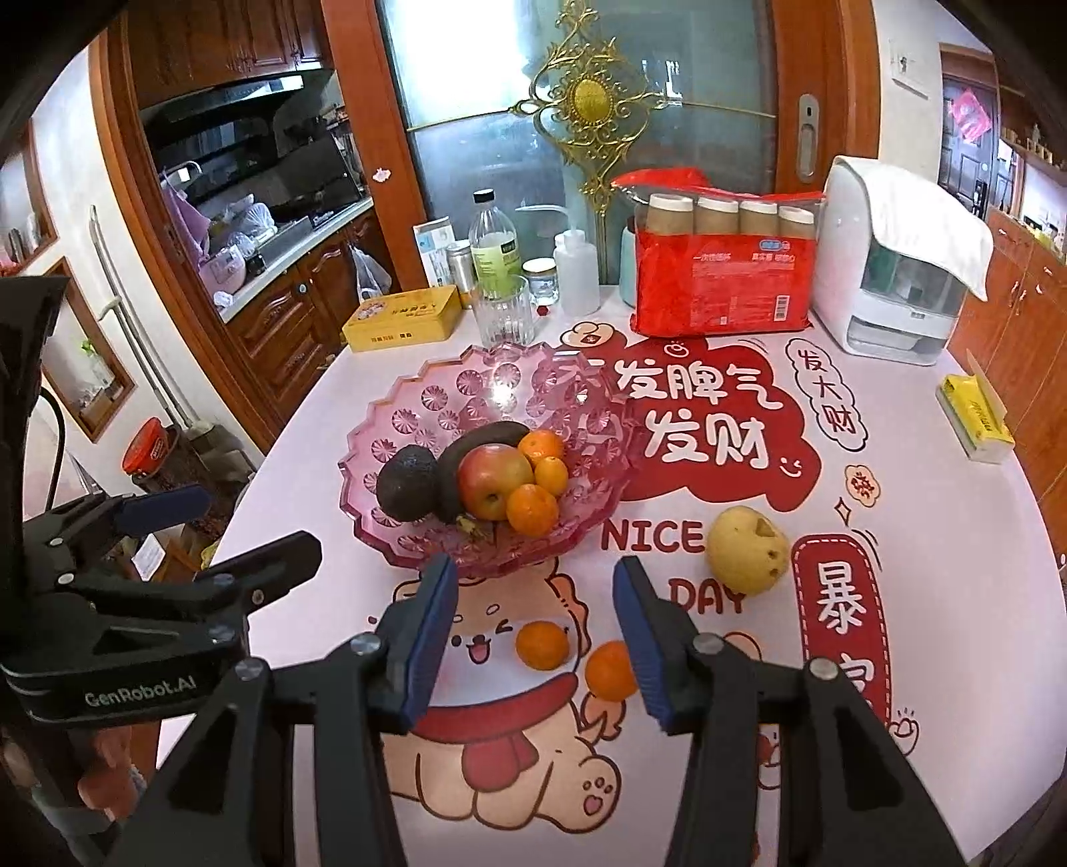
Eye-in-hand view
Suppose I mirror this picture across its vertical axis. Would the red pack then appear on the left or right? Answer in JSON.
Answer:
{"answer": "left"}
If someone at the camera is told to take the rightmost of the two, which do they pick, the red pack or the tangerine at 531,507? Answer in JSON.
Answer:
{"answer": "the red pack"}
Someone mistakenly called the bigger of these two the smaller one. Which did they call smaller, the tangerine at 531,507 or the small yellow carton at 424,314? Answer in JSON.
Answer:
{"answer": "the small yellow carton"}
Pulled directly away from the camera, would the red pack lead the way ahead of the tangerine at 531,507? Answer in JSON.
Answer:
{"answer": "yes"}
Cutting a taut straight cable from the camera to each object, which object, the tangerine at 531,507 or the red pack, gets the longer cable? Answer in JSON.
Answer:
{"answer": "the red pack"}
